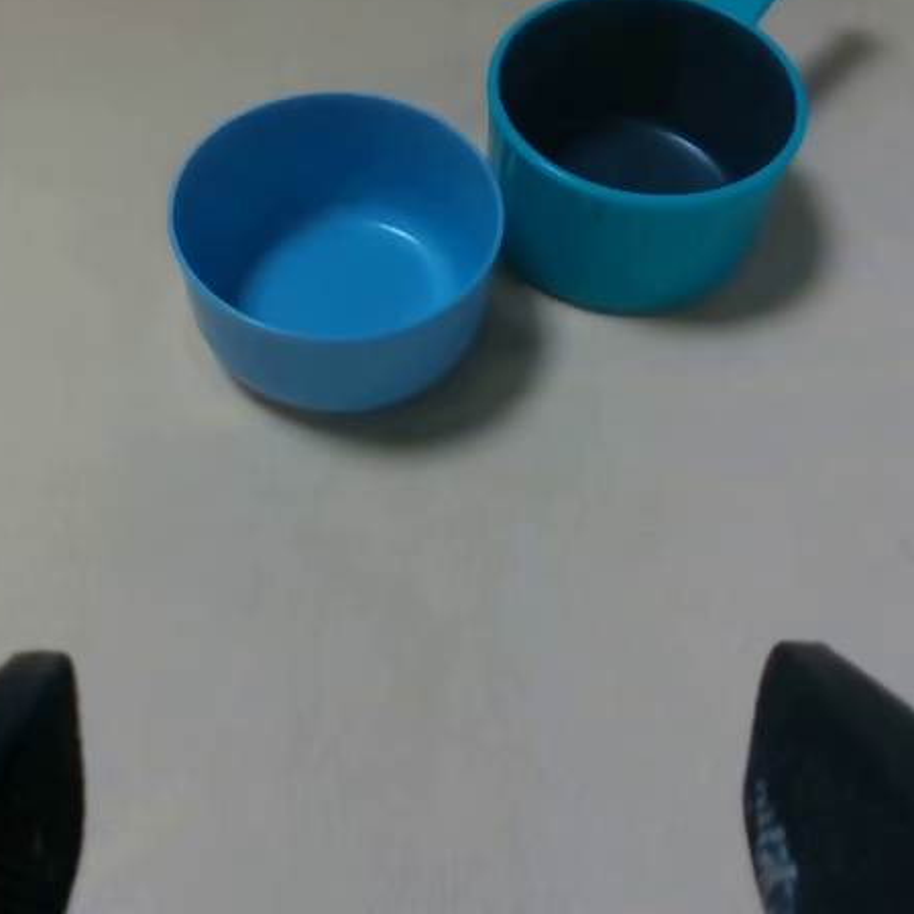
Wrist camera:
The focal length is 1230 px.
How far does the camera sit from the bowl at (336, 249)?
Roughly 468 mm from the viewpoint.
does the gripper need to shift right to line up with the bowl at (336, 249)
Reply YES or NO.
NO
